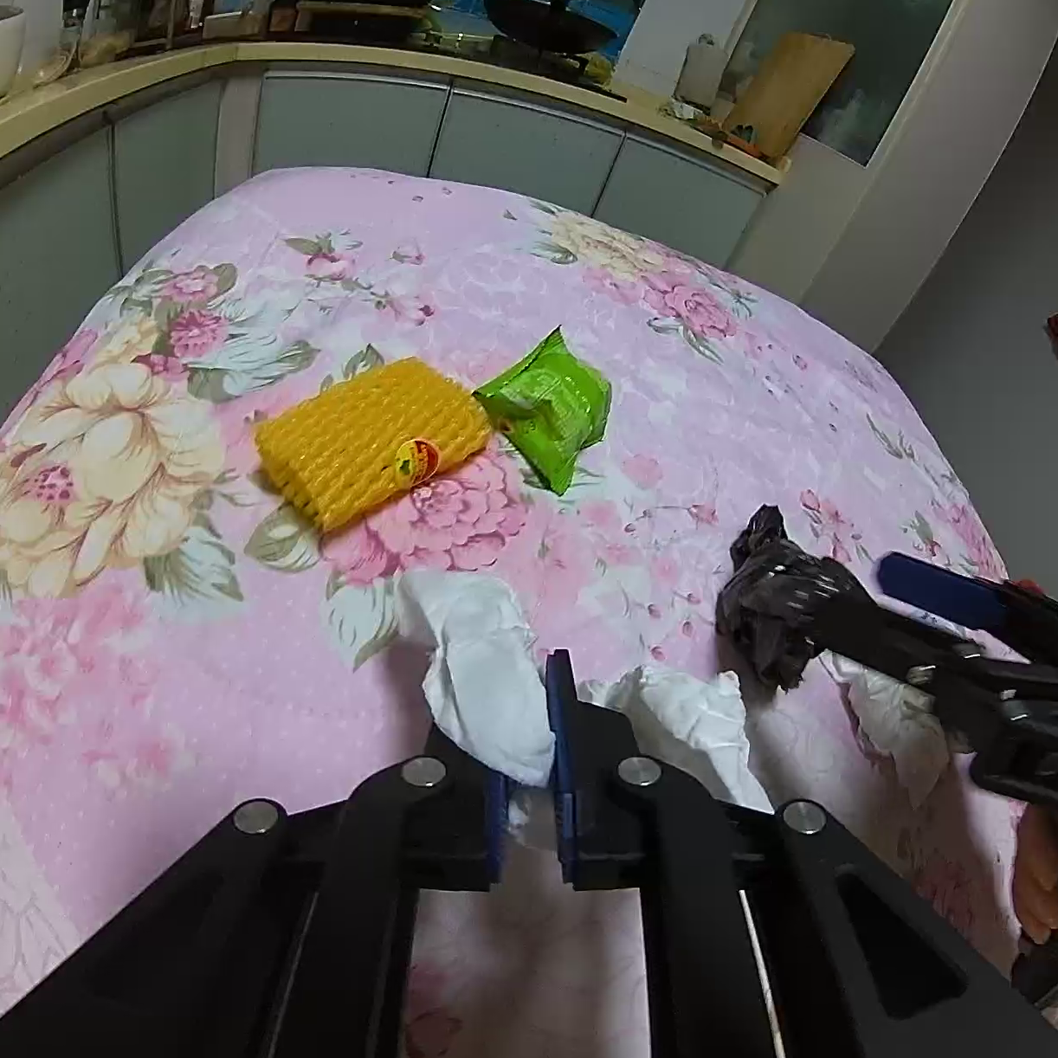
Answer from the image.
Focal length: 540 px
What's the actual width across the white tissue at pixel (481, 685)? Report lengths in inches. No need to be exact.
1 inch
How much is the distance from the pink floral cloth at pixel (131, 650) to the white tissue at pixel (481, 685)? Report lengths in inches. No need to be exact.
4 inches
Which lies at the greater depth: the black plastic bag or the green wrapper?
the green wrapper
